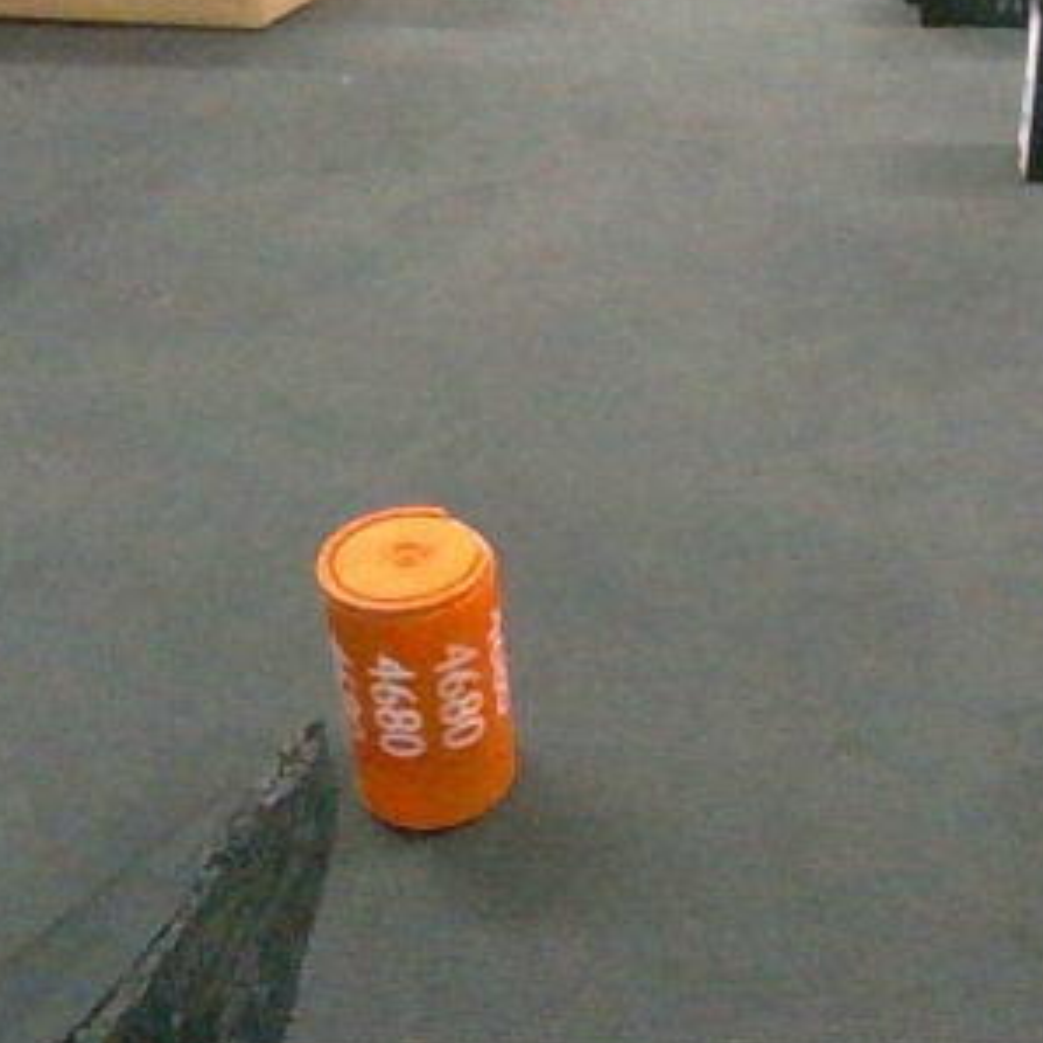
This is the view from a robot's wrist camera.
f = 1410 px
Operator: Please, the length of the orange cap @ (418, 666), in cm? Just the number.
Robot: 9.1
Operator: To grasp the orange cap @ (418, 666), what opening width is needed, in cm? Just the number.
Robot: 4.3
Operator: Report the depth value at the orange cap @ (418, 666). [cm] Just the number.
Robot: 36.1
